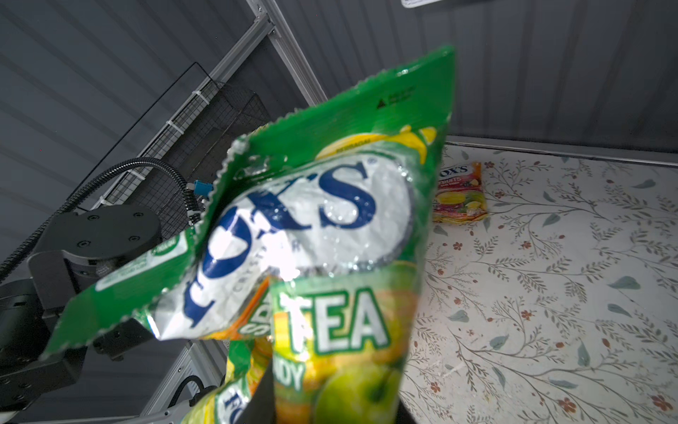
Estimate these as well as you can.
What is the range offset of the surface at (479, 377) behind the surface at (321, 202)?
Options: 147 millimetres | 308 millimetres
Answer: 308 millimetres
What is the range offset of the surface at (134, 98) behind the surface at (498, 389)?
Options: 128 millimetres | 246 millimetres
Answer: 128 millimetres
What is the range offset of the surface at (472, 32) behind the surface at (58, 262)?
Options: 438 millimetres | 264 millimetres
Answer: 264 millimetres
